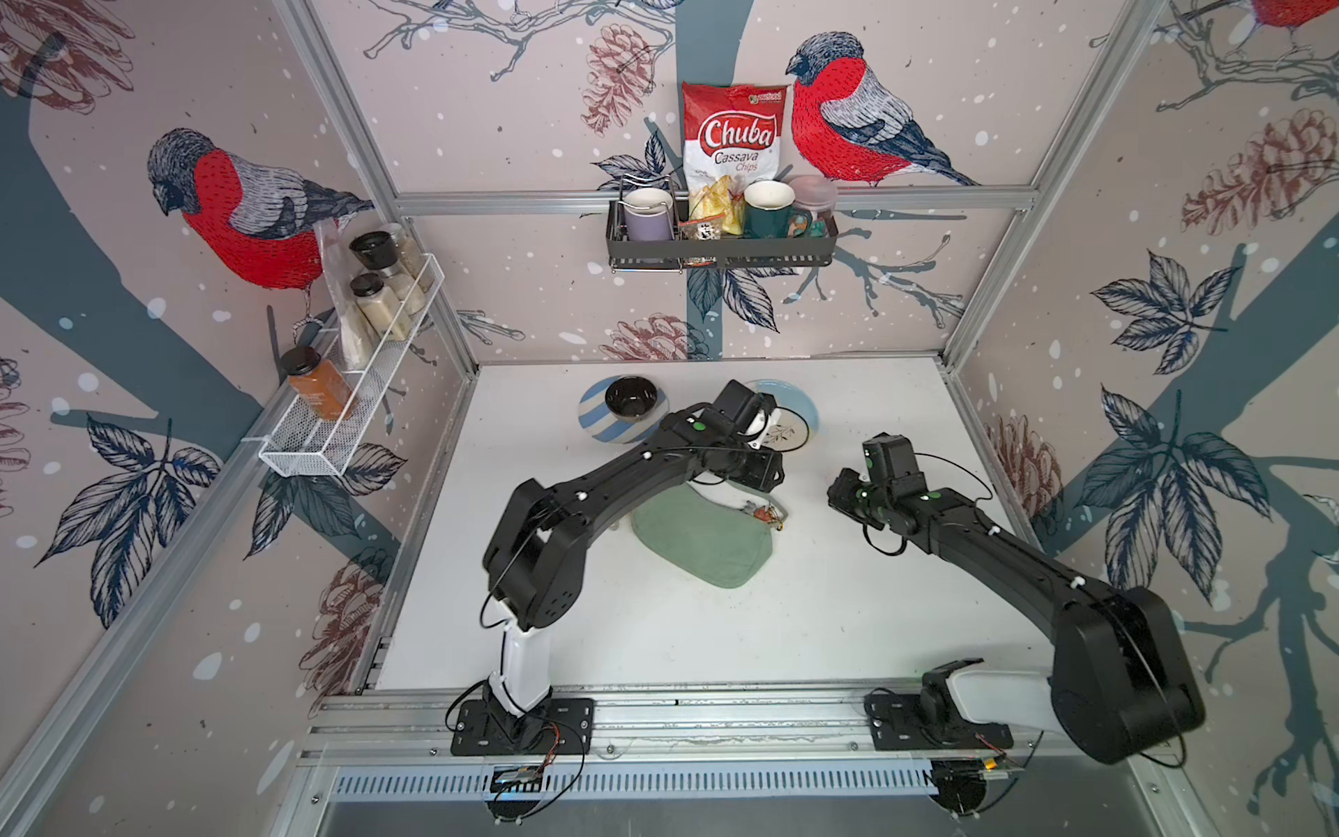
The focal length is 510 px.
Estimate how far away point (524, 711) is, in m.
0.618
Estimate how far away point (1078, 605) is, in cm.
44.8
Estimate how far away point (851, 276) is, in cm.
114.1
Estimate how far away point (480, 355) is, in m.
1.262
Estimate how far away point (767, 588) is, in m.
0.889
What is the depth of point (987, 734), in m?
0.732
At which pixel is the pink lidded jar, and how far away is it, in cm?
(816, 196), 86.0 cm
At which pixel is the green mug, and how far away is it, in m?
(770, 208), 0.807 m
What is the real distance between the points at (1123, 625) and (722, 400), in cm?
45.8
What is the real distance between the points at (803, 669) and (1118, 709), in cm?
46.3
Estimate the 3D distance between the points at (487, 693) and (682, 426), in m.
0.420
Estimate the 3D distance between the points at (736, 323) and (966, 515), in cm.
73.5
